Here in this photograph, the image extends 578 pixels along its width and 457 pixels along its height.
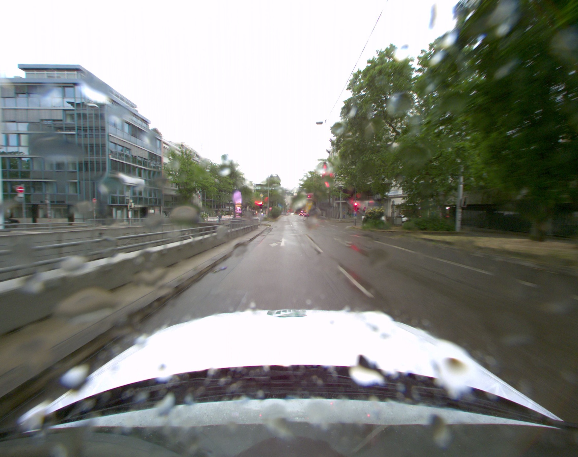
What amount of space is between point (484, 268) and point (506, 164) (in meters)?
6.16

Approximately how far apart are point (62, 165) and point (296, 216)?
4417 centimetres

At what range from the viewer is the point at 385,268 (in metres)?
7.21

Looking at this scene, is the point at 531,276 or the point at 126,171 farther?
the point at 126,171

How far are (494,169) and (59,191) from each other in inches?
1871

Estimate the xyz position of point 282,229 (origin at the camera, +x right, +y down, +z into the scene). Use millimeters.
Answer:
(-843, 44, 27630)

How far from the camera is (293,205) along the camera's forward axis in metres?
59.7

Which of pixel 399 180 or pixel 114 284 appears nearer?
pixel 114 284

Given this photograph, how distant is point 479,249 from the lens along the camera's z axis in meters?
10.2

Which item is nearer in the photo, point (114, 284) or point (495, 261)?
point (114, 284)

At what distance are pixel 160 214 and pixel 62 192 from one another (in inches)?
572

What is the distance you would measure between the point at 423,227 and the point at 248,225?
51.8ft

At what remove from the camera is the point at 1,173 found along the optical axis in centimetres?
1879

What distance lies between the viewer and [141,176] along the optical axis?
38.6m

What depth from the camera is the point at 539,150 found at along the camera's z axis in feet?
33.1

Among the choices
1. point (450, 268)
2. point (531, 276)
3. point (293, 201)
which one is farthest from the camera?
point (293, 201)

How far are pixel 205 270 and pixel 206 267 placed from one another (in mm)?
81

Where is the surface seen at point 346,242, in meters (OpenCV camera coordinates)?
(3.29, 0.78, 14.13)

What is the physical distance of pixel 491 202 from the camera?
80.0ft

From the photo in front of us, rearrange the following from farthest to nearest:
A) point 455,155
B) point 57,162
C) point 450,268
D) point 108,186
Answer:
point 57,162 → point 108,186 → point 455,155 → point 450,268

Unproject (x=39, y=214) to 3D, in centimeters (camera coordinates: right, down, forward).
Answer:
(-3414, -181, 3183)

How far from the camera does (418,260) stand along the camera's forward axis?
858 cm

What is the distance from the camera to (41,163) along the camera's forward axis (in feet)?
100
